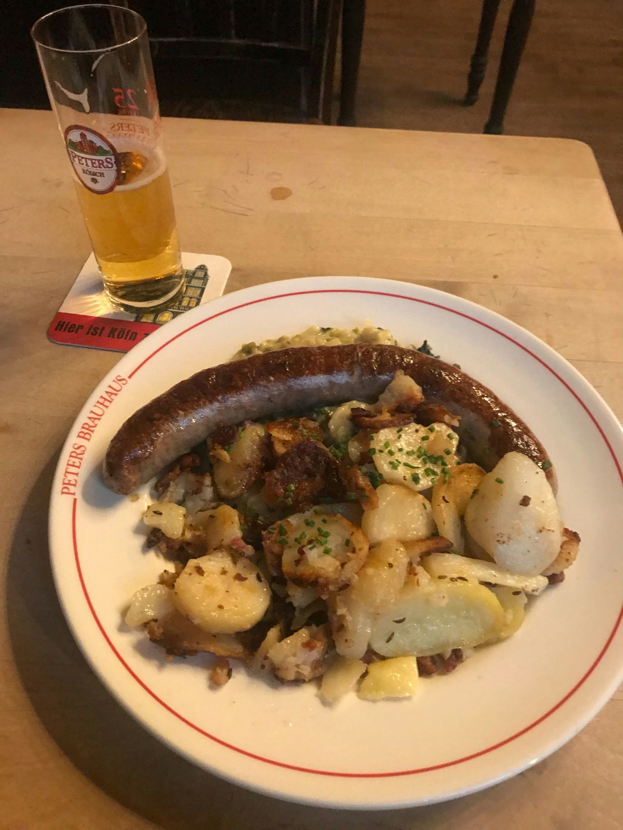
which one closer to camera, the tall beer glass or the crispy potato piece at 438,617?
Options: the crispy potato piece | the tall beer glass
Answer:
the crispy potato piece
Let me check the distance from the point at 231,347 to the paper beer coaster at 125,326.
Options: 47 millimetres | 219 millimetres | 131 millimetres | 78 millimetres
Answer:
78 millimetres
Estimate the camera's range to the paper beer coaster.
Options: 719 millimetres | 322 millimetres | 215 millimetres | 481 millimetres
Answer:
481 millimetres
Not the pixel distance, the real one: how far is the crispy potato piece at 438,617 from the browned sausage casing at 300,394?
Options: 125 millimetres | 76 millimetres
Answer:
125 millimetres
Estimate the distance that separates the point at 513,392 and the tall beer glass at 114,147.
Options: 511 millimetres | 233 millimetres
Answer:
233 millimetres
What is the distance between the point at 86,623 and the point at 127,692, measured point to point?
Options: 16 millimetres | 33 millimetres
Answer:
33 millimetres
So how far away from us is the browned sausage casing in this picture?
Options: 399 millimetres | 194 millimetres
Answer:
399 millimetres
